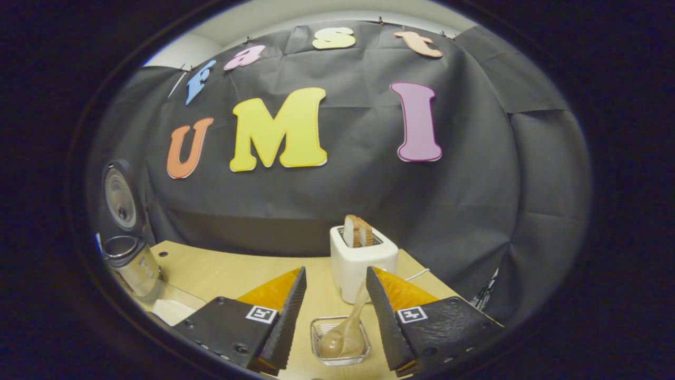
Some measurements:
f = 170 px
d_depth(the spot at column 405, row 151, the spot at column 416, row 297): 0.370 meters
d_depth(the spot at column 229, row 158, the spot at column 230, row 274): 0.087 meters
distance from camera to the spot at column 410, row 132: 0.436 meters
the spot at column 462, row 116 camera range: 0.413 meters
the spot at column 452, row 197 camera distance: 0.487 meters
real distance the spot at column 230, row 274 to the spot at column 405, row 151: 0.687 meters
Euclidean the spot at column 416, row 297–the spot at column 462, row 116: 0.678 meters
